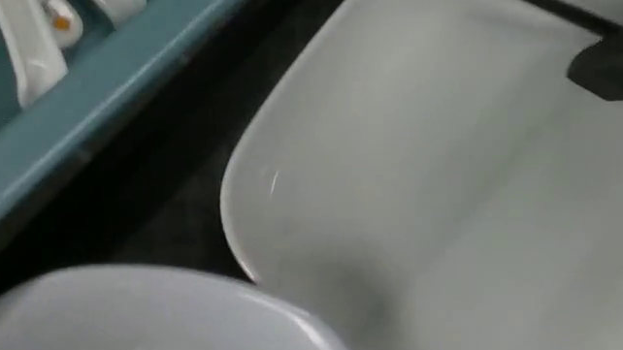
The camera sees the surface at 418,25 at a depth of 31.6 cm.
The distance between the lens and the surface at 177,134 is 29.7 cm.
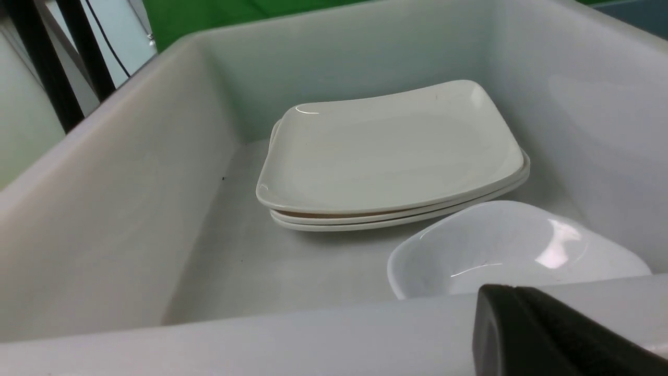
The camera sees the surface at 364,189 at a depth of 42.7 cm.
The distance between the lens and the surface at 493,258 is 31.4 cm.
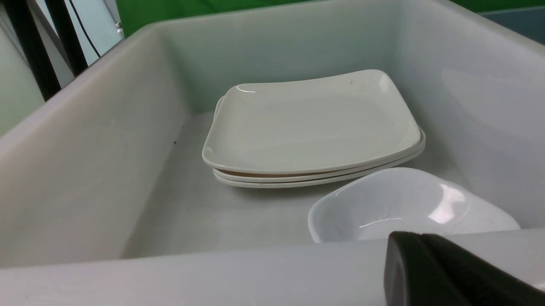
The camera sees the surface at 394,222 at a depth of 31.3 cm.
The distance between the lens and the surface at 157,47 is 52.0 cm.
